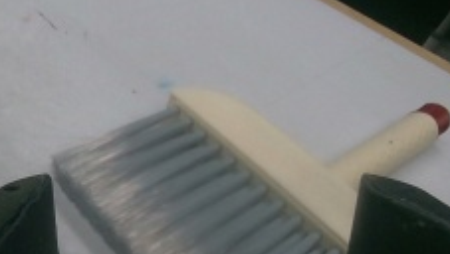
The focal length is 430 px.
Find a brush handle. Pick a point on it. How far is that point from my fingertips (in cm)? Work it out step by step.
Where the fingertips would meet: pixel (203, 213), depth ≈ 11.2 cm
Brush handle: pixel (403, 141), depth ≈ 24.0 cm
Forward = object depth - fingertip depth = 24.0 - 11.2 = 12.8 cm
Right of the fingertips ≈ 12.2 cm
Down from the fingertips ≈ -3.3 cm
Total distance = √(forward² + right² + down²) = √(12.8² + 12.2² + (-3.3)²) = 18.0 cm
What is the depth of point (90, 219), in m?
0.167
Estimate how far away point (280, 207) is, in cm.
18.5
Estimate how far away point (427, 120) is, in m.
0.257
